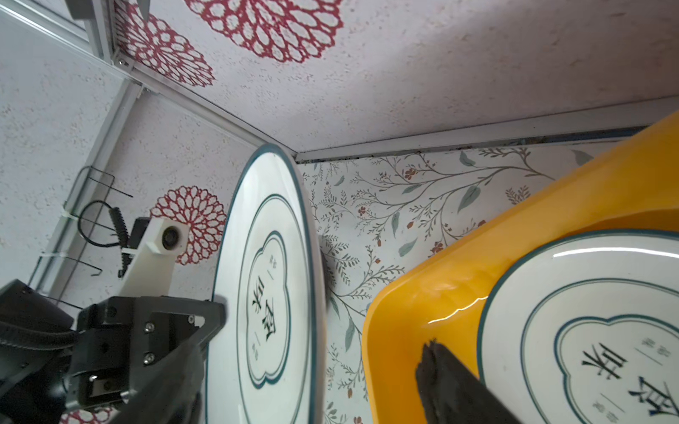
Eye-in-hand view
[request] For this photo, is the surface at (x=0, y=162) or the surface at (x=100, y=385) closer to the camera?
[reply] The surface at (x=100, y=385).
[request] Please report the distance between the lens and the held plate seen at (x=267, y=303). (in mm)
[reply] The depth is 181mm.
[request] Of the two, the surface at (x=157, y=209) and the surface at (x=70, y=230), which one is farther back?
[reply] The surface at (x=157, y=209), it's more distant.
